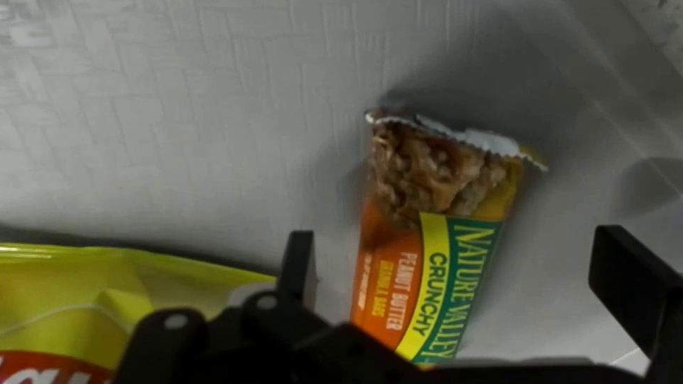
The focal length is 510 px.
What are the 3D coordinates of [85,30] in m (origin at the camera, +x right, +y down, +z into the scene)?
(-0.071, -0.045, 0.145)

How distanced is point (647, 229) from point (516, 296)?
0.178ft

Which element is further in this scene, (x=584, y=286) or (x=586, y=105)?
(x=584, y=286)

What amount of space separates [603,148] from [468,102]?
0.161 feet

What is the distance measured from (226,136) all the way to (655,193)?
14.7cm

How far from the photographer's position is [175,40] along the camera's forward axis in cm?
14.6

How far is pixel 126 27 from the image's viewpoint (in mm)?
144

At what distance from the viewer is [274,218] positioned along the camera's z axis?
18.2cm

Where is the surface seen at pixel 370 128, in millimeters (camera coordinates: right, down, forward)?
(9, -20, 161)

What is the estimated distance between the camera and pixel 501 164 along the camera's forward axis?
0.14m

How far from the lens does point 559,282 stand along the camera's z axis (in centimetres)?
20.0

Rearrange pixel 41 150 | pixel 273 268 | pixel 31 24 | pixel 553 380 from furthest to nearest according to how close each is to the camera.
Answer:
pixel 273 268, pixel 41 150, pixel 31 24, pixel 553 380

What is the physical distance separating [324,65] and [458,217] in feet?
0.19

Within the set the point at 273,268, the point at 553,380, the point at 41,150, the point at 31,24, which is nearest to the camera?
the point at 553,380

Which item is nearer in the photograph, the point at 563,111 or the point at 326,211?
the point at 563,111

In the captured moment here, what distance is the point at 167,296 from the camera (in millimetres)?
171

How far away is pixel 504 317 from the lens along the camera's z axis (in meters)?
0.21

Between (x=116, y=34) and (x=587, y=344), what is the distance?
0.711 feet

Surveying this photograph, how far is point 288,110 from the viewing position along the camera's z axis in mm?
158

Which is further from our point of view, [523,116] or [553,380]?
[523,116]

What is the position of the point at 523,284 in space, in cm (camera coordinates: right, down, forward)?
(7.2, 3.6, 20.1)

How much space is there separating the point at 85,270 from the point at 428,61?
128mm

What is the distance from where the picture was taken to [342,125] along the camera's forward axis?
0.527 feet
